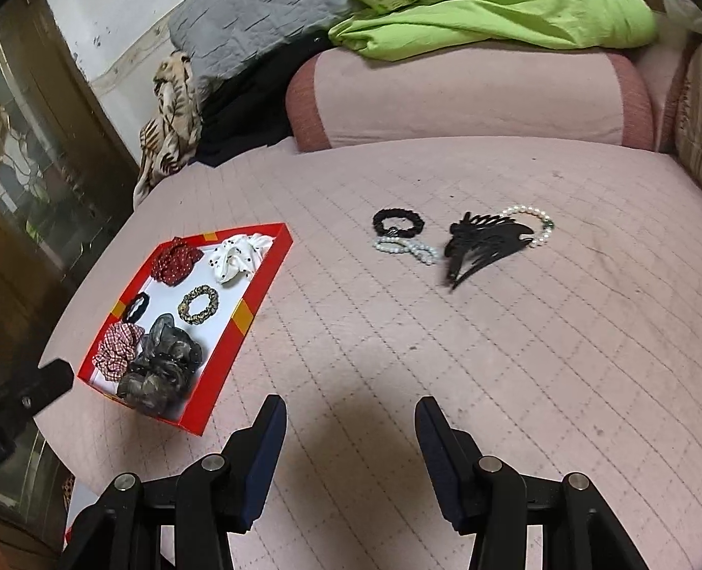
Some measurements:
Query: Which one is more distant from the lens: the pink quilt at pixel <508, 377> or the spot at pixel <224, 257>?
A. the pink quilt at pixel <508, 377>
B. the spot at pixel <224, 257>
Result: B.
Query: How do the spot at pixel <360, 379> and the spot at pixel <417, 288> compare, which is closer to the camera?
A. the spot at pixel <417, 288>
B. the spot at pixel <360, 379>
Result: B.
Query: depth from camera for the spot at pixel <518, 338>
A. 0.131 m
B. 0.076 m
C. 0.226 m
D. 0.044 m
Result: C.
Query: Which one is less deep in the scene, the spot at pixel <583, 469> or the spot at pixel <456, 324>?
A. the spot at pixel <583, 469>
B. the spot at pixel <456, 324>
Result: A.
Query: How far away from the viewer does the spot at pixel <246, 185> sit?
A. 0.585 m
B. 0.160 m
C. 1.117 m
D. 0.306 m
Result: A.
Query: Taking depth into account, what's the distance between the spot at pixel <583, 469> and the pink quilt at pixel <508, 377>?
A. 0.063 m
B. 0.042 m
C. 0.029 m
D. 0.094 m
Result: D.
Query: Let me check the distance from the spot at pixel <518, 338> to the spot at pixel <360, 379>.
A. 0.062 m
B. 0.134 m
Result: B.
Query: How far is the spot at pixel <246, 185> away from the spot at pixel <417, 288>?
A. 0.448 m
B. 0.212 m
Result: A.
